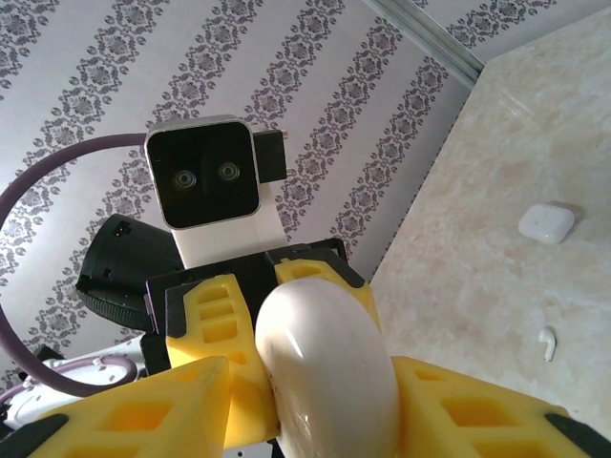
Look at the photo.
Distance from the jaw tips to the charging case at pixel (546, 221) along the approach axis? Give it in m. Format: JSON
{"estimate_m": 0.323}
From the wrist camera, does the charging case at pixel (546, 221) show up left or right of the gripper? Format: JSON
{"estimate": "right"}
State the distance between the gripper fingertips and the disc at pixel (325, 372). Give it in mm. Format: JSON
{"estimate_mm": 21}
